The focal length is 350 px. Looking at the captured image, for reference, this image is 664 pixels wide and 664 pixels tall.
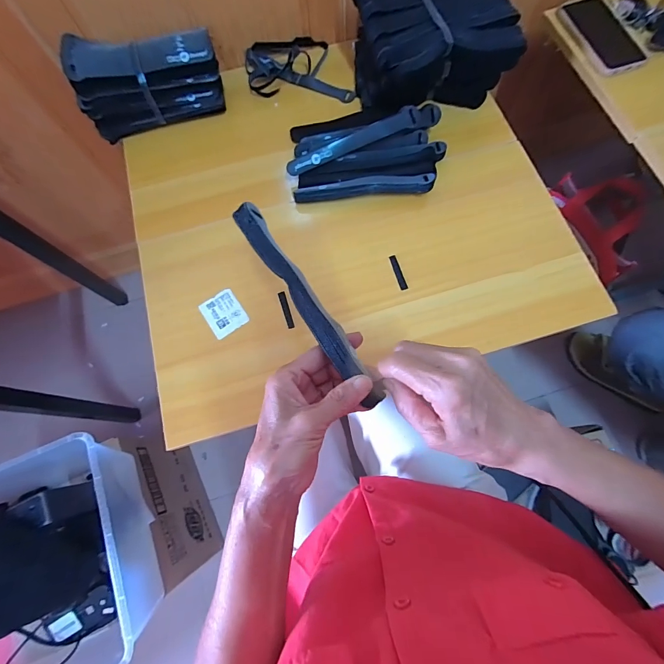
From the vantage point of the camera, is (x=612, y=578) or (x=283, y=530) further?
(x=612, y=578)

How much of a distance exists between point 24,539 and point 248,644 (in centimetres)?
40.3

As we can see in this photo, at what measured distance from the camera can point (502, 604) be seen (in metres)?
0.227

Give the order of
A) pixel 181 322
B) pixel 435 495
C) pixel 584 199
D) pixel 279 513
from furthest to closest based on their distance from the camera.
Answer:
pixel 584 199, pixel 181 322, pixel 435 495, pixel 279 513

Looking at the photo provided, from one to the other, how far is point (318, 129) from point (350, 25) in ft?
0.711

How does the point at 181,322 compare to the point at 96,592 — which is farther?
the point at 96,592

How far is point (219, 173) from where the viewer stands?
0.596 metres

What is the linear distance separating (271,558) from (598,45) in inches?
35.22

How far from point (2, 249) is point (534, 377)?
1441mm

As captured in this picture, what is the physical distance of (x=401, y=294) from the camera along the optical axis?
47.3 cm

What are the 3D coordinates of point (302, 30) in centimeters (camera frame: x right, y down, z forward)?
(-5.0, -50.6, 58.8)

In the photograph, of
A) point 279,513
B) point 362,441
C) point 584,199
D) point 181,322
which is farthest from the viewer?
point 584,199

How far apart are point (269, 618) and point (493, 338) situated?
0.380 metres

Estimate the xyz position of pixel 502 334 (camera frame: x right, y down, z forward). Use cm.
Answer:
(22.2, 0.3, 45.6)

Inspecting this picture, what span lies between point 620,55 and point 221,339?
798 millimetres

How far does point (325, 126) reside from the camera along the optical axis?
1.854 ft

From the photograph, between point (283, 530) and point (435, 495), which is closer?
point (283, 530)

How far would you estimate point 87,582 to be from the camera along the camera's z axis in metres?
0.515

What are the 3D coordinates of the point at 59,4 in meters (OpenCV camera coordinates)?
(-0.372, -0.448, 0.478)

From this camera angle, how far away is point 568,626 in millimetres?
199

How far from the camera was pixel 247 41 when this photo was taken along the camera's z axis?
584 millimetres

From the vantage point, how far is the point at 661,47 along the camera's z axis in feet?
1.867

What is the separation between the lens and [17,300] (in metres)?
1.008
